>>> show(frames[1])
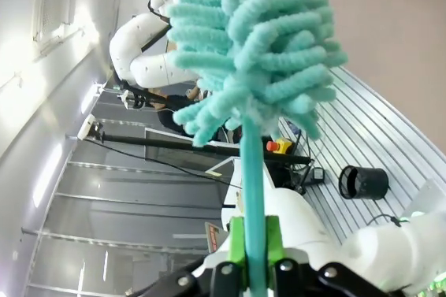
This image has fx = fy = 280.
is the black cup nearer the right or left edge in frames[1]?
right
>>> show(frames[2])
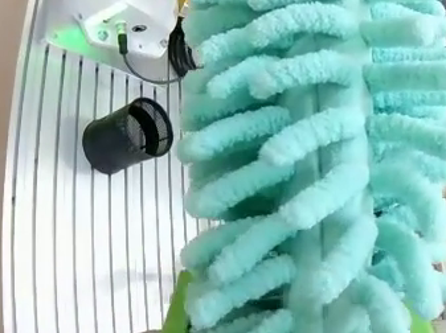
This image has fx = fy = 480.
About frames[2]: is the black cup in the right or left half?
left
